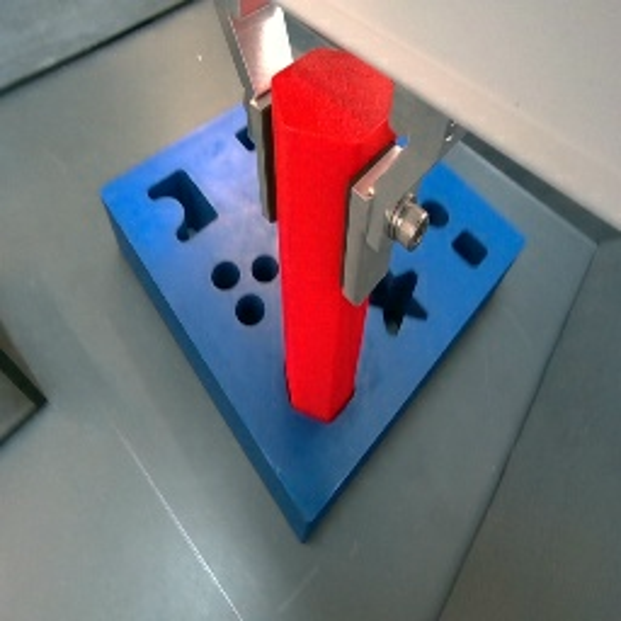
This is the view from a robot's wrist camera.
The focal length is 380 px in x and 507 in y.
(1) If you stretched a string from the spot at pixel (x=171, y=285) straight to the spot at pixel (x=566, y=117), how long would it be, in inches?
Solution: 8.8 inches
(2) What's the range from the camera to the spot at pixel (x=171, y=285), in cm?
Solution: 24.3 centimeters
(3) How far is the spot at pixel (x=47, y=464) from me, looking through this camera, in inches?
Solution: 9.4 inches
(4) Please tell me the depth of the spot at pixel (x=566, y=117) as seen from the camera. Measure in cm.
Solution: 6.1 centimeters
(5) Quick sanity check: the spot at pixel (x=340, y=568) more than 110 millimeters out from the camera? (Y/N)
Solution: Y
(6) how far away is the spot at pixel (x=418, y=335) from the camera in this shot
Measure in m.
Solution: 0.243 meters
